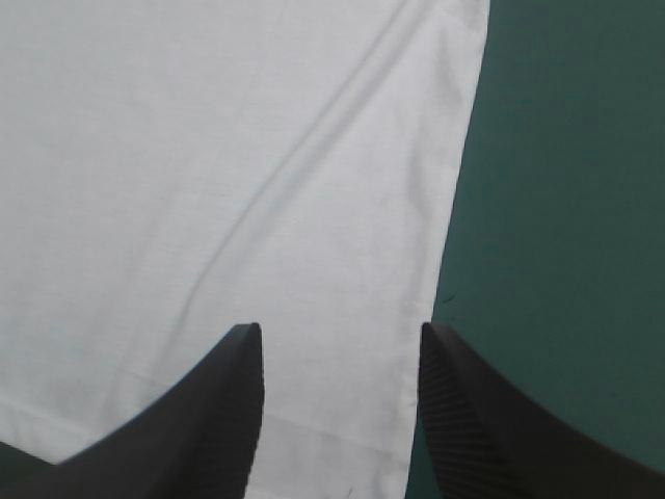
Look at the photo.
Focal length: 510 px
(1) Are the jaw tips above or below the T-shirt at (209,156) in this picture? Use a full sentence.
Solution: In the picture, the jaw tips are below the T-shirt at (209,156).
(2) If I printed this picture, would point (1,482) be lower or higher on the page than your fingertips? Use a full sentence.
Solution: Point (1,482) is lower in the picture.
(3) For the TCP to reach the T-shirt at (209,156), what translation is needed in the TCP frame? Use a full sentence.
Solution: The hand-frame displacement from the fingertips to the T-shirt at (209,156) is 77mm left, 1mm up and 207mm forward.
